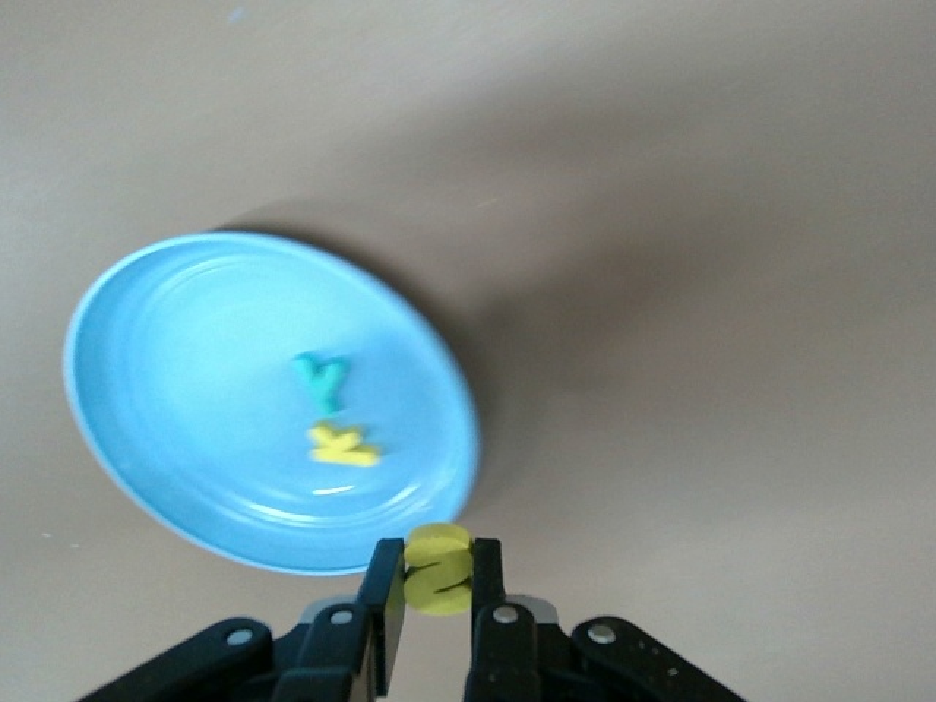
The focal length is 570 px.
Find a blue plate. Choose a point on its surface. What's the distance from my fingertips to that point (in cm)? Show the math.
Where the fingertips would meet: pixel (437, 571), depth ≈ 16.4 cm
Blue plate: pixel (196, 405), depth ≈ 29.2 cm
Ahead = object depth − fingertip depth = 29.2 − 16.4 = 12.8 cm
Right of the fingertips ≈ -13.2 cm
Down from the fingertips ≈ -3.7 cm
Distance = √(ahead² + right² + down²) = √(12.8² + (-13.2)² + (-3.7)²) = 18.8 cm
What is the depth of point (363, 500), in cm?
31.1
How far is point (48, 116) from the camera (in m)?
0.236
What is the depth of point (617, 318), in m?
0.256
